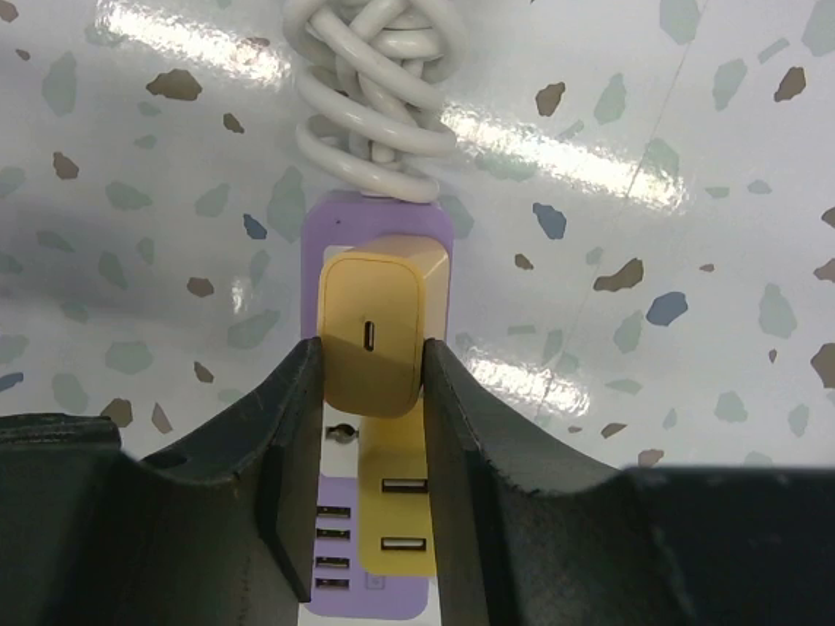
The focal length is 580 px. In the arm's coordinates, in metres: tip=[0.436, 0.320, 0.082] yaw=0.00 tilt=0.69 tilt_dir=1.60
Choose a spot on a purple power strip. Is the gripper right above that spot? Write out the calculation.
Purple power strip: pixel (372, 596)
Going straight down, the gripper lands at: (374, 353)
Error right in the picture ~ -0.002 m
Error up in the picture ~ -0.110 m
Picture right, in the arm's axes = (cos(yaw), sin(yaw)) = (cos(0.00), sin(0.00)) = (1.000, 0.000)
Picture up, in the arm's axes = (-sin(yaw), cos(yaw)) = (0.000, 1.000)
Move = error right * picture right + error up * picture up = -0.002 * (1.000, 0.000) + (-0.110) * (0.000, 1.000) = (-0.002, -0.110) m
Target = tip + move = (0.436, 0.320) + (-0.002, -0.110) = (0.434, 0.210) m
Distance to move = sqrt((-0.002)**2 + (-0.110)**2) = 0.110 m
Lined up (within 0.02 m)? 0.110 >= 0.02, so no
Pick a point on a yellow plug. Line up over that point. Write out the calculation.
Yellow plug: pixel (383, 289)
Going straight down, the gripper lands at: (374, 353)
Error right in the picture ~ 0.002 m
Error up in the picture ~ 0.018 m
Picture right, in the arm's axes = (cos(yaw), sin(yaw)) = (cos(0.00), sin(0.00)) = (1.000, 0.000)
Picture up, in the arm's axes = (-sin(yaw), cos(yaw)) = (0.000, 1.000)
Move = error right * picture right + error up * picture up = 0.002 * (1.000, 0.000) + 0.018 * (0.000, 1.000) = (0.002, 0.018) m
Target = tip + move = (0.436, 0.320) + (0.002, 0.018) = (0.438, 0.338) m
Distance to move = sqrt(0.002**2 + 0.018**2) = 0.018 m
Lined up before moving (within 0.02 m)? 0.018 < 0.02, so yes
